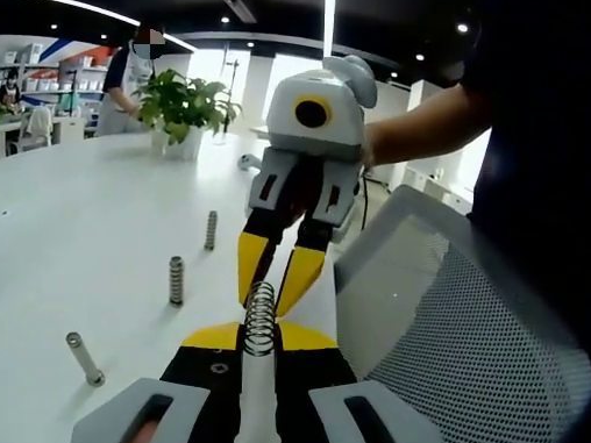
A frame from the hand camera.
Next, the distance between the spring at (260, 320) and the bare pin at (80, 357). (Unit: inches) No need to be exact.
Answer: roughly 5 inches
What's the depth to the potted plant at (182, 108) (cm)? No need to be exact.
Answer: roughly 75 centimeters
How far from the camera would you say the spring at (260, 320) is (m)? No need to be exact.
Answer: roughly 0.12 meters
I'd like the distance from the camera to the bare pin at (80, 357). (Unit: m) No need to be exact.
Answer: roughly 0.11 meters
